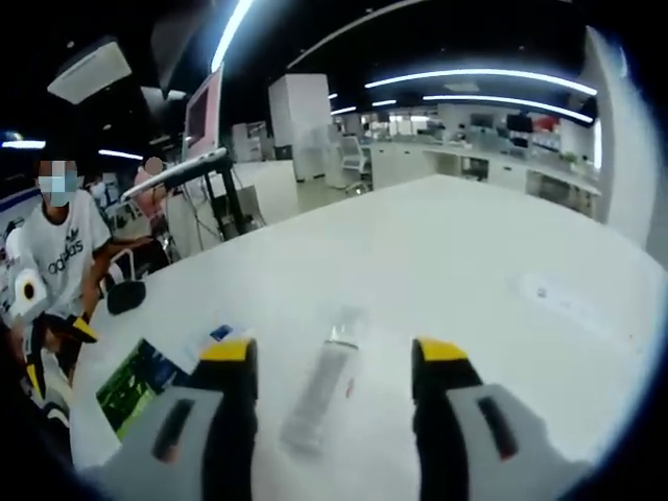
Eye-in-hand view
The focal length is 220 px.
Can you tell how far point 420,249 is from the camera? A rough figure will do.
Approximately 30 centimeters.
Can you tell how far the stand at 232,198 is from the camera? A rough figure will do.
Approximately 66 centimeters.
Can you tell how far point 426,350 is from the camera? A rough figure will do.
Approximately 9 centimeters.
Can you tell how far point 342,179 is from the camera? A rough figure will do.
Approximately 337 centimeters.
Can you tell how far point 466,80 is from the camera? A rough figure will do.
Approximately 283 centimeters.
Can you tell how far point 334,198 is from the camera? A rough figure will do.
Approximately 304 centimeters.
